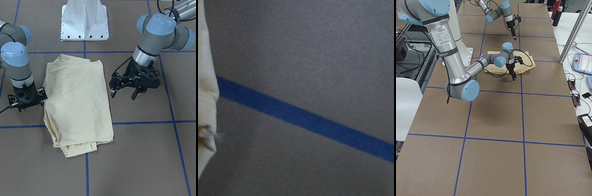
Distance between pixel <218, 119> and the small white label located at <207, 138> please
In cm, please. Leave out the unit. 1.2
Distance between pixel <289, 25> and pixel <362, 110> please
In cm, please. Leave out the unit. 6.4
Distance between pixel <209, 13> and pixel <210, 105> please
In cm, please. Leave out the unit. 5.3
